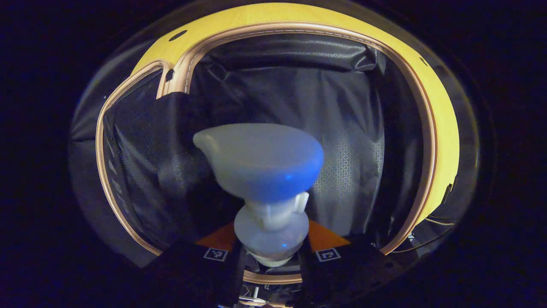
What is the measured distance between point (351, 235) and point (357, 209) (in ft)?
0.18

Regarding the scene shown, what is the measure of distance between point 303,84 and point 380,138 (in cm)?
11.6

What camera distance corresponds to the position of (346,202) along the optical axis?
147 mm

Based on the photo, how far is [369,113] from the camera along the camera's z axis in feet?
0.42

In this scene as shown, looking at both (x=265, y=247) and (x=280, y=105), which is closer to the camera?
(x=265, y=247)

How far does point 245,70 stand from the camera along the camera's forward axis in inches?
4.91

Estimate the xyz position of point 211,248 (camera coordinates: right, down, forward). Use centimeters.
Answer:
(-4.6, 7.3, 6.8)

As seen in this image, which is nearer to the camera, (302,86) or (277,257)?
(277,257)

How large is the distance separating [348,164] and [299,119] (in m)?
0.08

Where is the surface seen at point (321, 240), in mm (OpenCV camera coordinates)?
(34, 71, 82)

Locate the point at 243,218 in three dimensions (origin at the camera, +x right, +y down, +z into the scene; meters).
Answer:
(-0.022, 0.047, 0.083)

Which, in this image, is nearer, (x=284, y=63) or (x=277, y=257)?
(x=277, y=257)

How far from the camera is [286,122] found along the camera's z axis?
0.14m

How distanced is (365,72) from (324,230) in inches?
8.20

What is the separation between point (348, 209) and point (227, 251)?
0.491ft

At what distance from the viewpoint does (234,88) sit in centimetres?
12.8

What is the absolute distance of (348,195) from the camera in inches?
5.74

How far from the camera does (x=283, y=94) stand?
0.424 ft

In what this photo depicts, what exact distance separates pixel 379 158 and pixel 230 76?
8.20 inches

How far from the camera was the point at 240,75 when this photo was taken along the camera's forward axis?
0.13 metres

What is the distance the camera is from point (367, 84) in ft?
0.40
